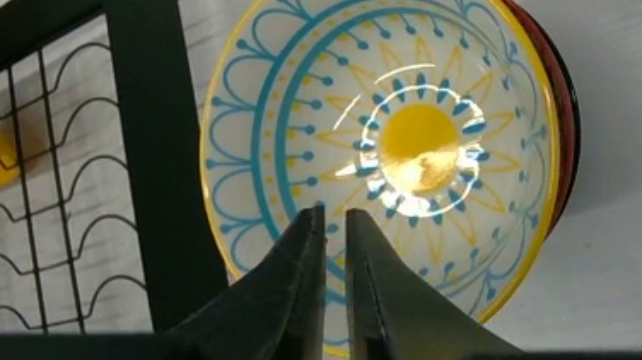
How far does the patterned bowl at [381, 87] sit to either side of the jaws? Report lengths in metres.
Right by 0.016 metres.

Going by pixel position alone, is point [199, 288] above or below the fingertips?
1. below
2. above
1

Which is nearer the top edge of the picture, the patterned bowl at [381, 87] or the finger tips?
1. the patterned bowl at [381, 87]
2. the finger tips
1

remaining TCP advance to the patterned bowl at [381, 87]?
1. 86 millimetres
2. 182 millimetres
1

